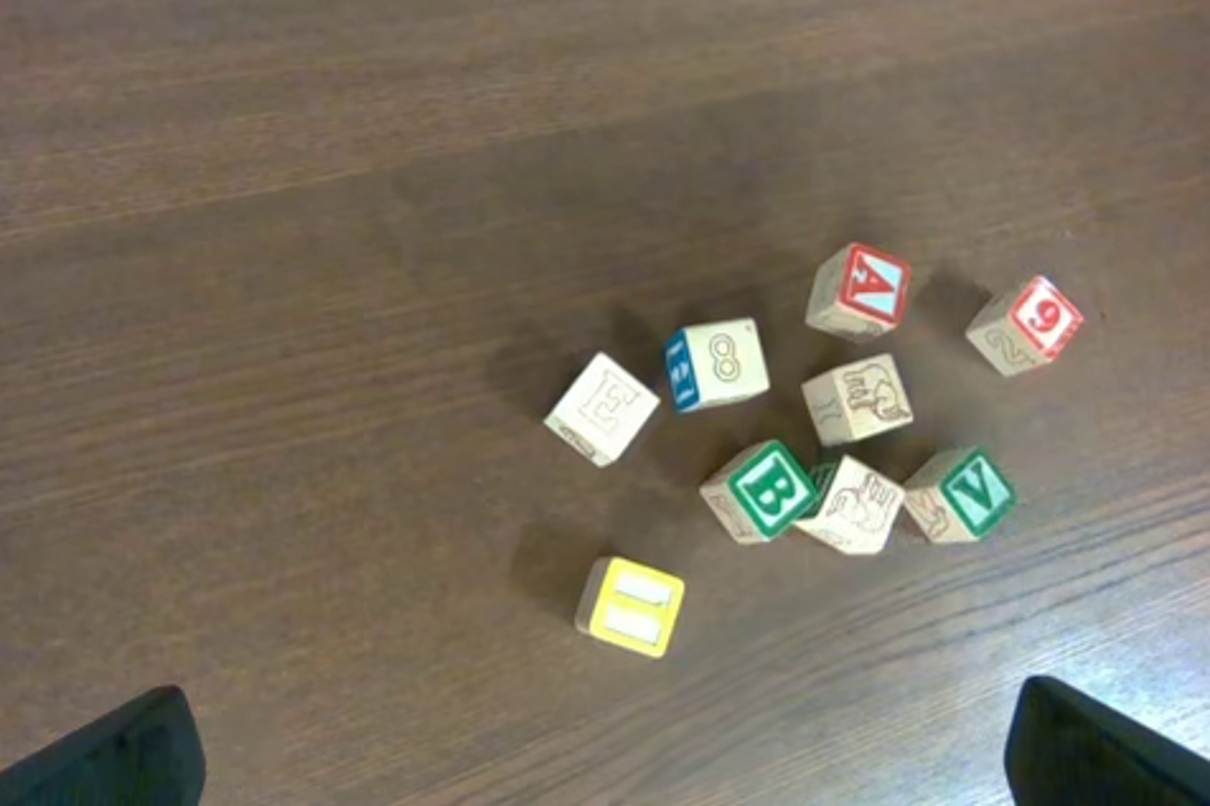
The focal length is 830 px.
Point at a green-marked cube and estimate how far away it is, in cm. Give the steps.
Pixel: (756, 494)
Endpoints: (722, 524), (797, 463)
Apparent size = sqrt((797 - 722)^2 + (524 - 463)^2) = 97 px
Actual size ≈ 3.9 cm
Depth = focal length * actual size / apparent size = 830 * 3.9 / 97 = 33.4 cm
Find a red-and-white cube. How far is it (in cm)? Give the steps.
Pixel: (1023, 329)
Endpoints: (997, 299), (1055, 357)
Apparent size = sqrt((1055 - 997)^2 + (357 - 299)^2) = 82 px
Actual size ≈ 3.6 cm
Depth = focal length * actual size / apparent size = 830 * 3.6 / 82 = 36.4 cm
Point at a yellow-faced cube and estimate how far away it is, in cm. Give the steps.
Pixel: (626, 614)
Endpoints: (586, 591), (676, 620)
Apparent size = sqrt((676 - 586)^2 + (620 - 591)^2) = 95 px
Actual size ≈ 3.5 cm
Depth = focal length * actual size / apparent size = 830 * 3.5 / 95 = 30.6 cm
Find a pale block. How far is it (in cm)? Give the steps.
Pixel: (598, 418)
Endpoints: (575, 445), (629, 378)
Apparent size = sqrt((629 - 575)^2 + (445 - 378)^2) = 86 px
Actual size ≈ 3.3 cm
Depth = focal length * actual size / apparent size = 830 * 3.3 / 86 = 31.8 cm
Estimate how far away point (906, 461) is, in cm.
37.6
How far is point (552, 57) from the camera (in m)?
0.370
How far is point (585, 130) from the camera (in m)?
0.367
